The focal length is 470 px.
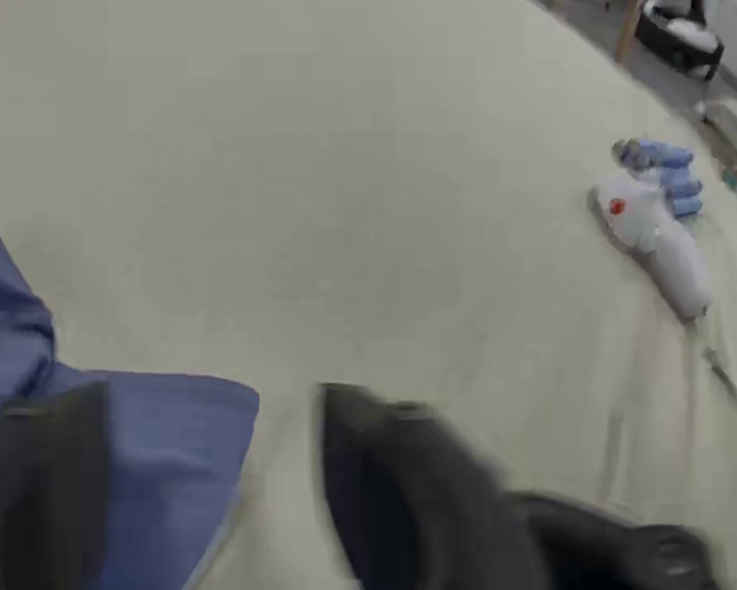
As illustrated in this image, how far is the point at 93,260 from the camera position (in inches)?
8.77

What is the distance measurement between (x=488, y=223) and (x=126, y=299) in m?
0.23

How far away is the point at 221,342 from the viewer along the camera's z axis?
0.728 ft

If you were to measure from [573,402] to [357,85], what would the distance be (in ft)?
0.98

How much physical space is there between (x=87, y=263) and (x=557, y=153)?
0.38 meters

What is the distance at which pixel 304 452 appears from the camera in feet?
0.67

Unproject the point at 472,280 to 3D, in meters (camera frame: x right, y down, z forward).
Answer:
(0.063, -0.007, 0.284)

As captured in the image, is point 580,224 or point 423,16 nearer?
point 580,224

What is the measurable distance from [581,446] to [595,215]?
0.616 ft

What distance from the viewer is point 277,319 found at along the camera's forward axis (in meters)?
0.24

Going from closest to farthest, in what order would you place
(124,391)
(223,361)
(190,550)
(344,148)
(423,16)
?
(190,550)
(124,391)
(223,361)
(344,148)
(423,16)

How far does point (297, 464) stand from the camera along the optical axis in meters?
0.20

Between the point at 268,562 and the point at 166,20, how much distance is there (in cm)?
47.4

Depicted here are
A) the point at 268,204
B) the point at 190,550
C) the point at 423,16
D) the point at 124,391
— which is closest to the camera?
the point at 190,550

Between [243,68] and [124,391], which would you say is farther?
[243,68]

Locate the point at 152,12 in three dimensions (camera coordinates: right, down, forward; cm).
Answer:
(-21.7, -30.0, 39.2)

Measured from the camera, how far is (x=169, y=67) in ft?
1.10

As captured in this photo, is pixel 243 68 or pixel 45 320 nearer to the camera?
pixel 45 320

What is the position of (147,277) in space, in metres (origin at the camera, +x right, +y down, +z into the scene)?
(-0.116, -0.006, 0.228)

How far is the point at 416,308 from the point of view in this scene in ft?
0.86

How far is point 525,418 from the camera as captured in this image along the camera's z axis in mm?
241

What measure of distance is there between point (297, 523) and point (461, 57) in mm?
458

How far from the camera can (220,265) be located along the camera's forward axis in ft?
0.81
